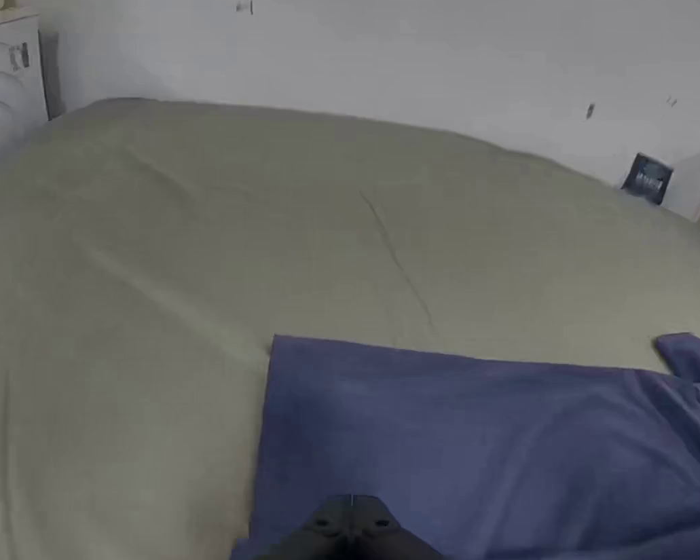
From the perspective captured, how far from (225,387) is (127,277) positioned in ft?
0.562

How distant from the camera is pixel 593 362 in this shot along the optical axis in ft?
1.134

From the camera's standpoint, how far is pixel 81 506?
176 millimetres

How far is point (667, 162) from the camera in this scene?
958 millimetres

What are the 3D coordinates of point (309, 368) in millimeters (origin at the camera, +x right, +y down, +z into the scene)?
(-31, 66, 283)

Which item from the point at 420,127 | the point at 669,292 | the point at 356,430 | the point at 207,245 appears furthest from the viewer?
the point at 420,127

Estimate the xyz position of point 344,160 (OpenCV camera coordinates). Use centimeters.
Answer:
(-1.0, -20.7, 64.9)

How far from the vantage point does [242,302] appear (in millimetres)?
337

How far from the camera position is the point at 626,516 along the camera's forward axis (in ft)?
0.668

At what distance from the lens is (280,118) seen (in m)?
0.840

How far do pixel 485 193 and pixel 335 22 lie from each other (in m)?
0.621

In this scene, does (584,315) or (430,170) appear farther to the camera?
(430,170)

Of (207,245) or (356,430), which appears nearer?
(356,430)

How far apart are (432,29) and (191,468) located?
3.428 feet

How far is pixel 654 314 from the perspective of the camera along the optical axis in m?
0.441

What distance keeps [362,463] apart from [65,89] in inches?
54.75

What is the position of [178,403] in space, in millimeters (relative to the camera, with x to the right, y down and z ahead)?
(-124, 85, 248)

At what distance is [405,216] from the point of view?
0.511 meters

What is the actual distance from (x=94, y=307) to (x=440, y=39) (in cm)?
97.3

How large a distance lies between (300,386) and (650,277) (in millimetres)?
608

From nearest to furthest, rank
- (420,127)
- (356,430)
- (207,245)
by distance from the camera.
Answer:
(356,430), (207,245), (420,127)

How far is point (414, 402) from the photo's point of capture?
27.2 cm
